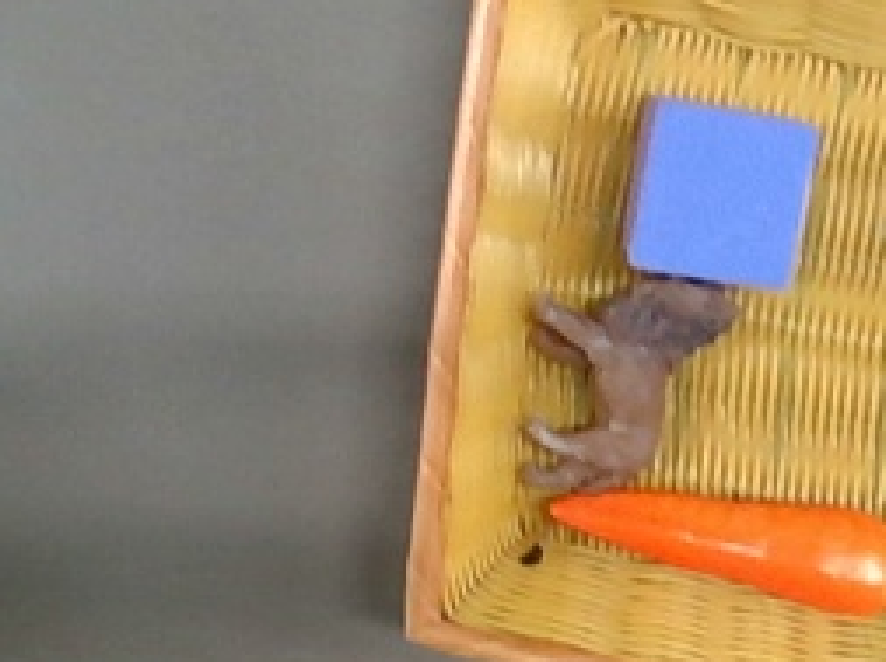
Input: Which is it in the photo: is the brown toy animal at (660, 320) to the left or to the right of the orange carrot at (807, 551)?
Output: Left.
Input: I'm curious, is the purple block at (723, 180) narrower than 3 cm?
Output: No.
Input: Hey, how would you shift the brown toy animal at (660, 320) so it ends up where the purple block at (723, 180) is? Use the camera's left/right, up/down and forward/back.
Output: Right by 2.1 cm, then up by 4.8 cm, then back by 4.1 cm.
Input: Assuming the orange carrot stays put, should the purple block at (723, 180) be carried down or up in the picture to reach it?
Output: Down.
